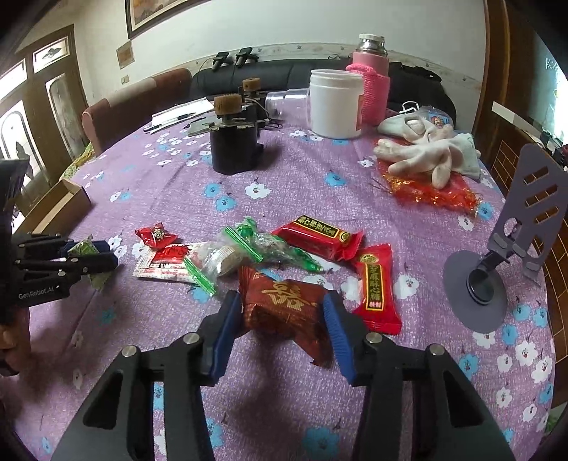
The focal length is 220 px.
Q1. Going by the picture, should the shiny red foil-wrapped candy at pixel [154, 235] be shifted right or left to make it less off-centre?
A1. right

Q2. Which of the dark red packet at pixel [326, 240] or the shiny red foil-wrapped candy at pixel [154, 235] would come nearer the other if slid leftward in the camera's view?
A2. the dark red packet

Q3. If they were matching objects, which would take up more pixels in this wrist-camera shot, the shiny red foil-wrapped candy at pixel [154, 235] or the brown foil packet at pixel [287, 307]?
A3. the brown foil packet

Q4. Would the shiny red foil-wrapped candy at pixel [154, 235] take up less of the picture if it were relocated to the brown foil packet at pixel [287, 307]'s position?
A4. no

